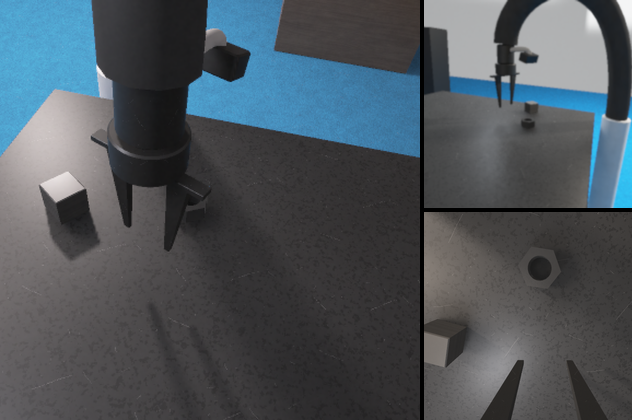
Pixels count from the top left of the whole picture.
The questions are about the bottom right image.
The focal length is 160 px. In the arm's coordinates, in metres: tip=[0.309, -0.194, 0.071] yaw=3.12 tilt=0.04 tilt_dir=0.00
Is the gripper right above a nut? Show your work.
Nut: at (527, 264)
Going straight down, the gripper lands at: (546, 342)
Offset right in the image ~ -0.019 m
Offset up in the image ~ 0.097 m
Image right, in the arm's axes = (cos(yaw), sin(yaw)) = (cos(3.12), sin(3.12)) = (-1.000, 0.022)
Image up, in the arm's axes = (-sin(yaw), cos(yaw)) = (-0.022, -1.000)
Move = offset right * image right + offset up * image up = -0.019 * (-1.000, 0.022) + 0.097 * (-0.022, -1.000) = (0.017, -0.097) m
New position = tip + move = (0.309, -0.194) + (0.017, -0.097) = (0.326, -0.291) m
Distance to move = sqrt(0.017**2 + (-0.097)**2) = 0.098 m
Lined up (within 0.02 m)? 0.098 >= 0.02, so no
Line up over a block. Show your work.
Block: at (438, 342)
Going straight down, the gripper lands at: (546, 342)
Offset right in the image ~ -0.113 m
Offset up in the image ~ 0.015 m
Image right, in the arm's axes = (cos(yaw), sin(yaw)) = (cos(3.12), sin(3.12)) = (-1.000, 0.022)
Image up, in the arm's axes = (-sin(yaw), cos(yaw)) = (-0.022, -1.000)
Move = offset right * image right + offset up * image up = -0.113 * (-1.000, 0.022) + 0.015 * (-0.022, -1.000) = (0.113, -0.017) m
New position = tip + move = (0.309, -0.194) + (0.113, -0.017) = (0.422, -0.211) m
Distance to move = sqrt(0.113**2 + (-0.017)**2) = 0.114 m
Already lined up (within 0.02 m)? 0.114 >= 0.02, so no
